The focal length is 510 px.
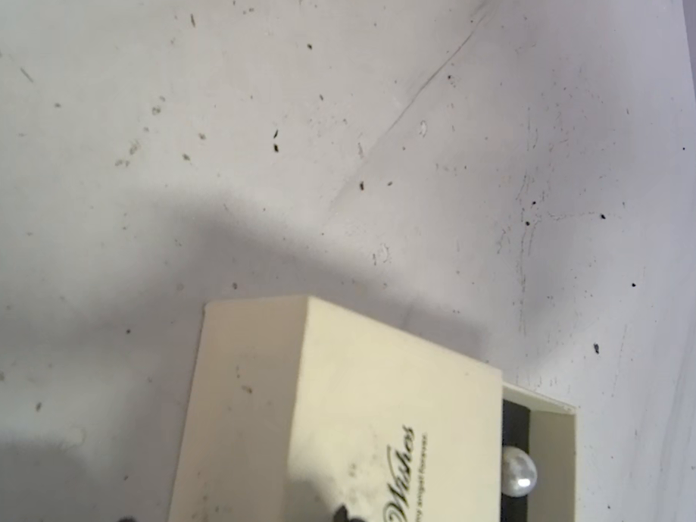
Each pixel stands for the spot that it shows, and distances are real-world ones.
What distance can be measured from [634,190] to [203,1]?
371 millimetres

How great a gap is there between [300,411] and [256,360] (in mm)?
15

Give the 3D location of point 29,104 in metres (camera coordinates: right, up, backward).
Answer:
(-0.064, 0.029, -0.092)

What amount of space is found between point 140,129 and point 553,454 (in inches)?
6.73

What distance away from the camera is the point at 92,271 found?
99 mm

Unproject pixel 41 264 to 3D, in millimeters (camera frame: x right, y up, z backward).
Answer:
(-61, -1, -91)

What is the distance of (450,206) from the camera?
0.214m

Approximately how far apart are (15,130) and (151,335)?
49mm

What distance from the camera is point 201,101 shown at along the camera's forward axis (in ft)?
0.408

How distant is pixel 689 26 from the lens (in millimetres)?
653

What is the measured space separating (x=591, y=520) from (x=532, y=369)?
95mm

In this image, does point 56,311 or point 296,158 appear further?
point 296,158

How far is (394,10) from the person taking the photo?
0.645ft

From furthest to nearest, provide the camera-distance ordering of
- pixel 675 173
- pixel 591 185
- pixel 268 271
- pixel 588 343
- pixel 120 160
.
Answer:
pixel 675 173 → pixel 591 185 → pixel 588 343 → pixel 268 271 → pixel 120 160

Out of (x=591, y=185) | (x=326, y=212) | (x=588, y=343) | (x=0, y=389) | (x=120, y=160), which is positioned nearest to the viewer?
(x=0, y=389)

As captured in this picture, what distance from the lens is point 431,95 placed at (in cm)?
21.1

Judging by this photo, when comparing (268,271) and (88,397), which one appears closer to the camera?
(88,397)

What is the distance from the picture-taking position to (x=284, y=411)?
96 mm

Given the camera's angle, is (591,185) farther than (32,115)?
Yes

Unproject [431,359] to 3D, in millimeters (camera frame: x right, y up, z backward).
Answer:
(18, -22, -129)

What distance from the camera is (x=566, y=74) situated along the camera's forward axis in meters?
0.332

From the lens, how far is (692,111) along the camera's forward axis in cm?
60.3

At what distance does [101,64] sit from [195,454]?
84mm
